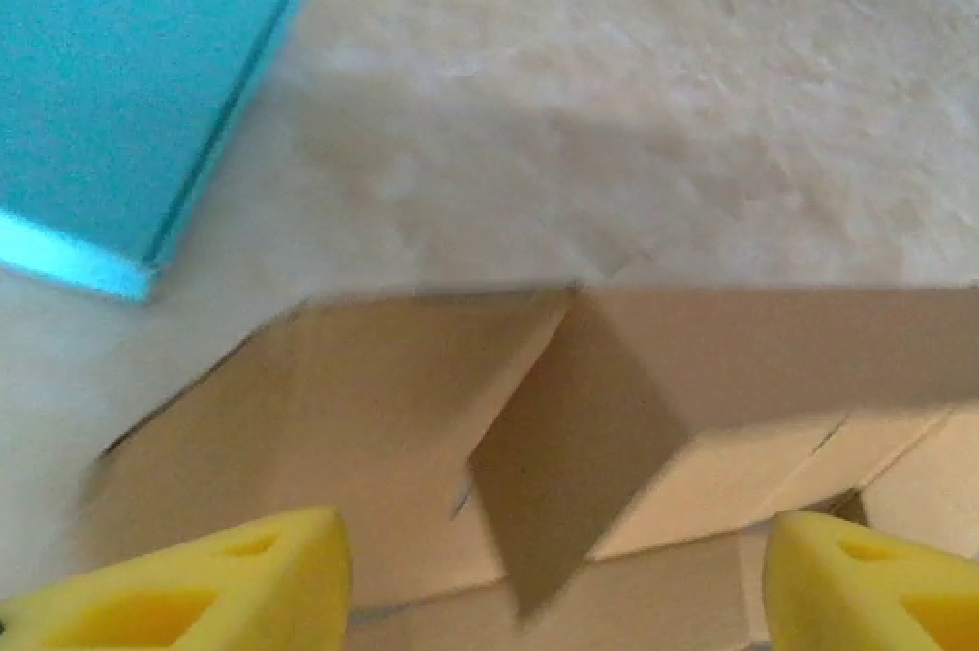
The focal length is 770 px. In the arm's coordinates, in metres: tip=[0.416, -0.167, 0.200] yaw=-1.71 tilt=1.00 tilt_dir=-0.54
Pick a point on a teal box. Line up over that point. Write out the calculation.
Teal box: pixel (113, 31)
Going straight down, the gripper lands at: (242, 587)
Error right in the image ≈ -0.075 m
Error up in the image ≈ 0.163 m
Image right, in the arm's axes = (cos(yaw), sin(yaw)) = (cos(-1.71), sin(-1.71)) = (-0.139, -0.990)
Image up, in the arm's axes = (-sin(yaw), cos(yaw)) = (0.990, -0.139)
Move = error right * image right + error up * image up = -0.075 * (-0.139, -0.990) + 0.163 * (0.990, -0.139) = (0.172, 0.052) m
Target = tip + move = (0.416, -0.167) + (0.172, 0.052) = (0.588, -0.115) m
Length of the move = sqrt(0.172^2 + 0.052^2) = 0.180 m
Already lined up (within 0.02 m)? 0.180 >= 0.02, so no
